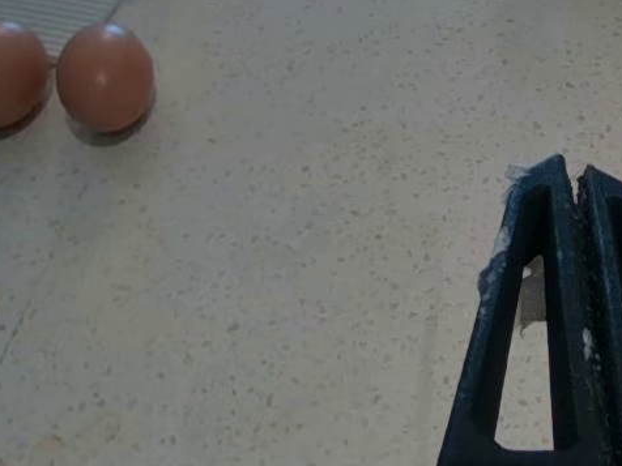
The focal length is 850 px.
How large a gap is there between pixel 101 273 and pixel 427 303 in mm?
143

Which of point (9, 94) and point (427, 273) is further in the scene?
point (9, 94)

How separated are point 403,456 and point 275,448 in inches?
1.92

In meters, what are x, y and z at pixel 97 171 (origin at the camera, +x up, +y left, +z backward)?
(0.029, 0.097, -0.430)

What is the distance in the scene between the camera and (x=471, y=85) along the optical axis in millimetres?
425

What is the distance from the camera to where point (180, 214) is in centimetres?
40.7

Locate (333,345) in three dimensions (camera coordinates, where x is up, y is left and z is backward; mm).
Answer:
(-46, -10, -354)

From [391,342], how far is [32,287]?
0.16 meters

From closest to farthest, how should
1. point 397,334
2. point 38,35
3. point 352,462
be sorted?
point 352,462 → point 397,334 → point 38,35

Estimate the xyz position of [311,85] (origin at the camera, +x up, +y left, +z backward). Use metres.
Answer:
(0.075, -0.001, -0.441)

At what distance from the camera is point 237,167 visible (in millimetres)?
418

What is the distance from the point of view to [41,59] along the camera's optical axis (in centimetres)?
44.5

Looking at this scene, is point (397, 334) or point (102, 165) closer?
point (397, 334)

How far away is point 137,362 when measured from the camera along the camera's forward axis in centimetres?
36.8

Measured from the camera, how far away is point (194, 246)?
0.40 m

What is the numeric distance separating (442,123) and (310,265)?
0.322ft

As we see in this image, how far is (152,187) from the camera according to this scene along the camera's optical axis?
1.375ft

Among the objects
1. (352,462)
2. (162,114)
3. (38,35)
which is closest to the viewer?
(352,462)

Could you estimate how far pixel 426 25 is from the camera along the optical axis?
0.45m

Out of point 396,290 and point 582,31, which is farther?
point 582,31

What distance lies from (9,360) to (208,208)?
101 millimetres

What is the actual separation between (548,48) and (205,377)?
0.774 feet

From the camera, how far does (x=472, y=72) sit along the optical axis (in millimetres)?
429
